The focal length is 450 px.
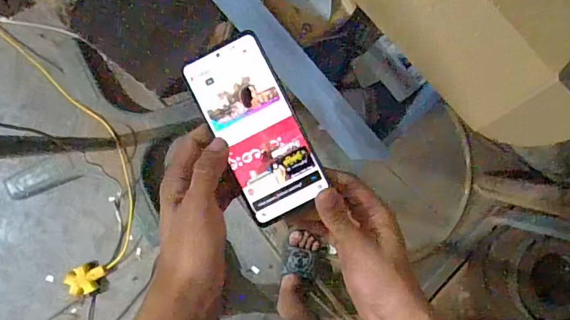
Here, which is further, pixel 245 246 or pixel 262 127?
pixel 245 246

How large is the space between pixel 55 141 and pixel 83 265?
63.6 centimetres

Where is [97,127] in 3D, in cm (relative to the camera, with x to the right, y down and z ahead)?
(-55.8, -9.6, 133.3)

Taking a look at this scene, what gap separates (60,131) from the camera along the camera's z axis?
51.25 inches

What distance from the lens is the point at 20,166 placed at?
1.281 m

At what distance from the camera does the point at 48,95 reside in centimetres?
129.0

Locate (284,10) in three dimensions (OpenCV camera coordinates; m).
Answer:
(0.000, -0.200, 0.598)

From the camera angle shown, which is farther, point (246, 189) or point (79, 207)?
point (79, 207)

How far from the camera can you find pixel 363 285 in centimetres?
38.9

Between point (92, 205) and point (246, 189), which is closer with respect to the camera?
point (246, 189)

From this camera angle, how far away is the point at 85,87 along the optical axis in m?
1.290

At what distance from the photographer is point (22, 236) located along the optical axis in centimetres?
132.8

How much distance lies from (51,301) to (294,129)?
1266 millimetres

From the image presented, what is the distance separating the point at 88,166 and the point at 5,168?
0.231 metres

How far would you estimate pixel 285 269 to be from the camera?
1350 mm

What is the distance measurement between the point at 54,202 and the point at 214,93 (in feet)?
3.662

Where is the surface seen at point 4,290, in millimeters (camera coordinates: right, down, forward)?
(-838, 391, 1341)

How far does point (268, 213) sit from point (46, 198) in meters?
1.142

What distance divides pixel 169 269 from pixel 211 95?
154mm

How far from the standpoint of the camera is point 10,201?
1.304 metres

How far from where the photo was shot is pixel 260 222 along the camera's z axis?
0.404 m
